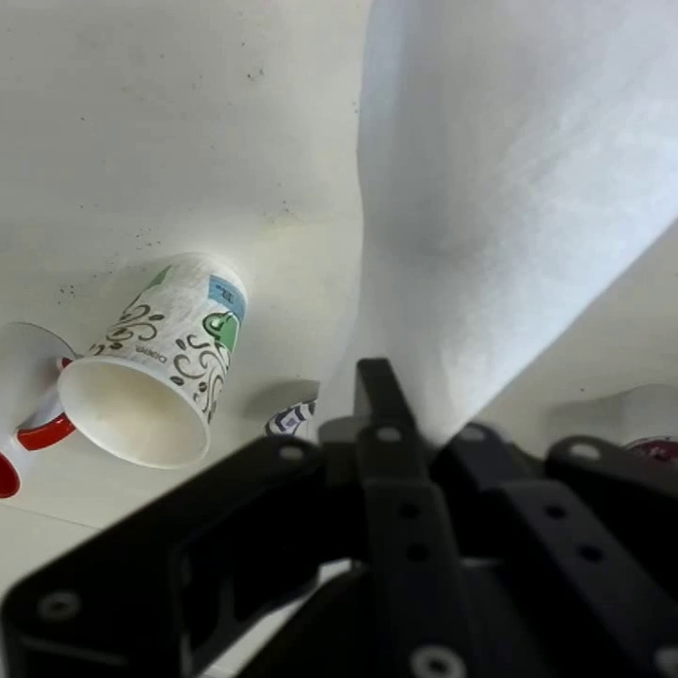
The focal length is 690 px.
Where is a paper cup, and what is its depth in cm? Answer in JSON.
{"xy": [149, 359], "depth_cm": 35.5}
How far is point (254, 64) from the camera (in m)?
0.34
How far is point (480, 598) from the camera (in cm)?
8.9
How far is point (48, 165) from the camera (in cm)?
42.3
